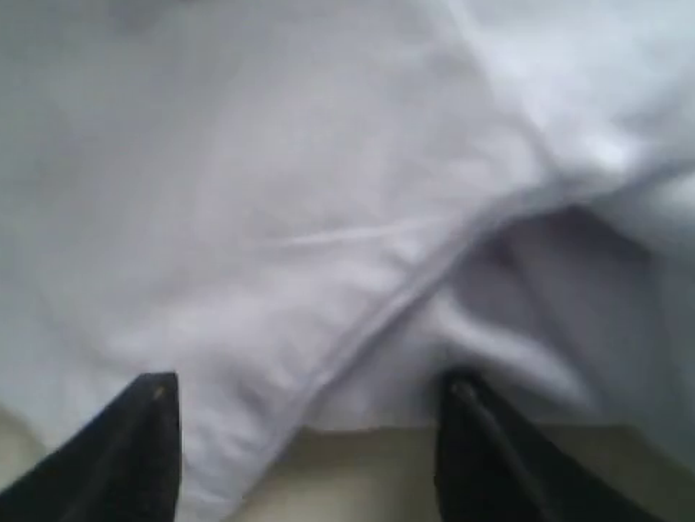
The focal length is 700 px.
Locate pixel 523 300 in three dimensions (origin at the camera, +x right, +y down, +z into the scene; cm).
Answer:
(3.1, 0.7, 12.8)

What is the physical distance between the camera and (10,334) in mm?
151

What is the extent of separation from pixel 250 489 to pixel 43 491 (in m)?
0.058

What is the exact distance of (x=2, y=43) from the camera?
170 mm

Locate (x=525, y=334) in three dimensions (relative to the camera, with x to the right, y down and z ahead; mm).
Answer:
(31, 13, 127)

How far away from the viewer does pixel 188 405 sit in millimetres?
135

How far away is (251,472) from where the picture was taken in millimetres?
132

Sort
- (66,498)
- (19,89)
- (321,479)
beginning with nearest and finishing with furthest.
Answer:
(66,498) < (321,479) < (19,89)

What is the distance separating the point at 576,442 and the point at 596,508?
0.153 feet

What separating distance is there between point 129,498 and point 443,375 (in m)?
0.054

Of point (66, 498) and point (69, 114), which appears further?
point (69, 114)

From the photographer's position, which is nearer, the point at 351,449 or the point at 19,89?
the point at 351,449

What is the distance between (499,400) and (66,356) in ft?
0.296

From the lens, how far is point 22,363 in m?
0.149

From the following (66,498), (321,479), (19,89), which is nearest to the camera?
(66,498)

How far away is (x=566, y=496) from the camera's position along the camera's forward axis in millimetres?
82

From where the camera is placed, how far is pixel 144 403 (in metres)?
0.101

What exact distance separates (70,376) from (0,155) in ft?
0.188

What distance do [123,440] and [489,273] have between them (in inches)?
2.79

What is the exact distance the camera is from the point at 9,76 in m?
0.167

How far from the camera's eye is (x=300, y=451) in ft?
0.432

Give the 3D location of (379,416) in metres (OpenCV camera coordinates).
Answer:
(0.006, 0.028, 0.130)

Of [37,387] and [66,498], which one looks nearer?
[66,498]
